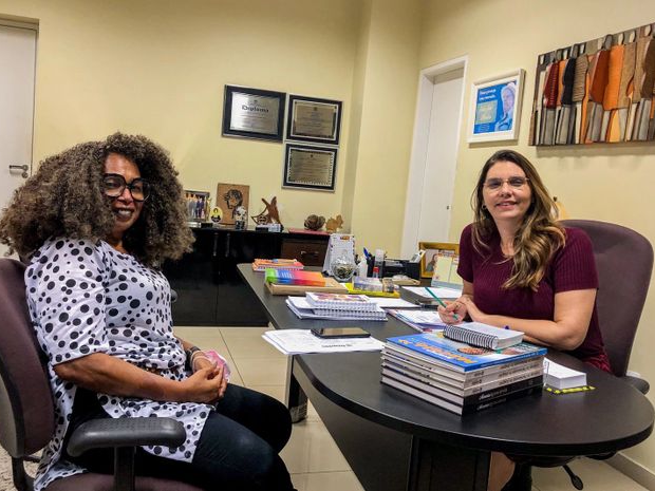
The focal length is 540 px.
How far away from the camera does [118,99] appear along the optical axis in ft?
13.9

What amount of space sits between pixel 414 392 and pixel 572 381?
1.33ft

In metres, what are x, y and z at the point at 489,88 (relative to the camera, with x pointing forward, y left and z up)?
(3.56, -1.07, 1.04)

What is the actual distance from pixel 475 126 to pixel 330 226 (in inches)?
56.9

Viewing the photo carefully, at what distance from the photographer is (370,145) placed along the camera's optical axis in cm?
450

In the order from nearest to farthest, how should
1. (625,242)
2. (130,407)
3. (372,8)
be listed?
(130,407) < (625,242) < (372,8)

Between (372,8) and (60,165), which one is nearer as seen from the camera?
(60,165)

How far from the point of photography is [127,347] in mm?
1254

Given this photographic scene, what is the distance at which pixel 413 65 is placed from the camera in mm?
4554

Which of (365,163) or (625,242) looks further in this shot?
(365,163)

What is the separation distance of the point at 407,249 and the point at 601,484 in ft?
8.54

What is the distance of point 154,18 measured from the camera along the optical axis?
4240 millimetres

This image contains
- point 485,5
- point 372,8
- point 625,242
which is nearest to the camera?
point 625,242

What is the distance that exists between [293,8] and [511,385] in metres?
4.17

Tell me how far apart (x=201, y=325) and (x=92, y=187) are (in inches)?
117

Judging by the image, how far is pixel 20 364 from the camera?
1.01m

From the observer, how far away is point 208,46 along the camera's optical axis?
4.37m

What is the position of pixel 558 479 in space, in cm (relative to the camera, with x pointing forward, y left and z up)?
(227, -97, -99)

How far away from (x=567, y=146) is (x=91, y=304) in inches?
101

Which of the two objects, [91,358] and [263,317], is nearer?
[91,358]

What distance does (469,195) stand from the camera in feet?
12.4

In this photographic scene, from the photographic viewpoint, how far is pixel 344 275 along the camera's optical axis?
90.3 inches

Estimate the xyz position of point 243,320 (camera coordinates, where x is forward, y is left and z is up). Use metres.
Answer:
(4.18, 0.65, -0.58)
